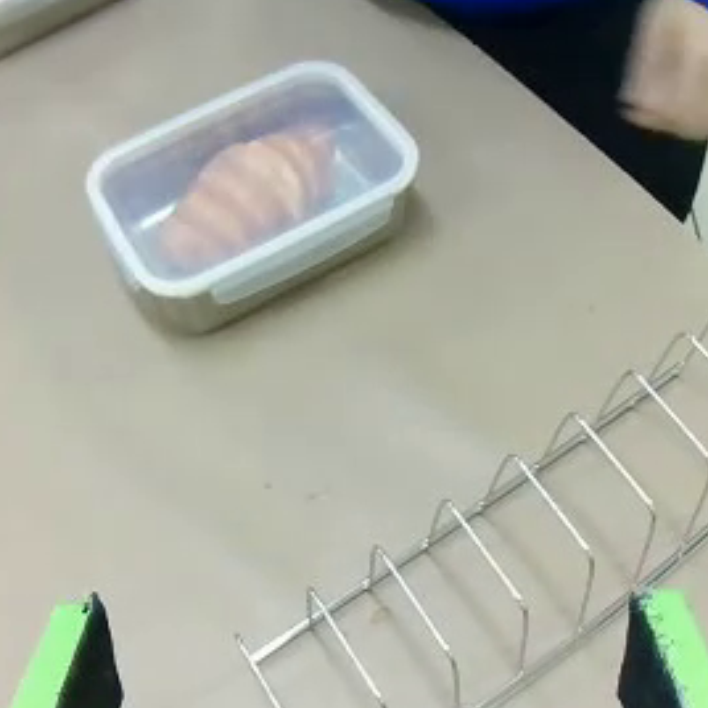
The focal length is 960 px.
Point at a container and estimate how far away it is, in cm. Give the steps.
Pixel: (336, 133)
Opposite edges: (118, 261), (397, 121)
Size in the image = √((397 - 118)² + (261 - 121)²) = 312 px
Actual size ≈ 19.7 cm
Distance from the camera = focal length · actual size / size in the image = 960 · 19.7 / 312 = 60.6 cm
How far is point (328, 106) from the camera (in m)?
0.64
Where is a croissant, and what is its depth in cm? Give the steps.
Pixel: (260, 186)
Opposite edges: (161, 236), (332, 151)
Size in the image = √((332 - 161)² + (236 - 151)²) = 191 px
Actual size ≈ 12.7 cm
Distance from the camera = focal length · actual size / size in the image = 960 · 12.7 / 191 = 63.8 cm
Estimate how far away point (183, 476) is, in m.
0.54
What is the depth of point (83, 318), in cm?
60.5
